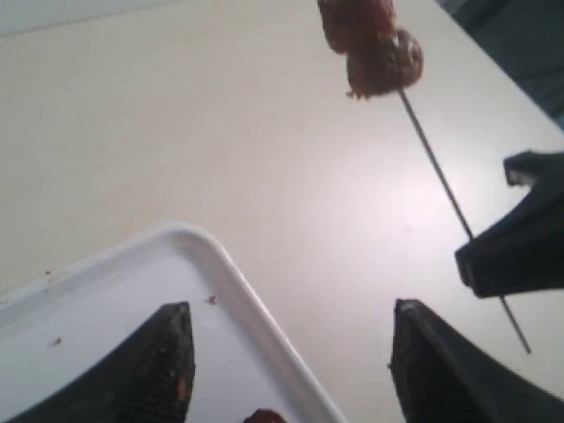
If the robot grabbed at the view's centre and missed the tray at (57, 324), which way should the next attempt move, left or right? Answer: left
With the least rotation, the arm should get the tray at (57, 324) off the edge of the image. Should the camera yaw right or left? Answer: right
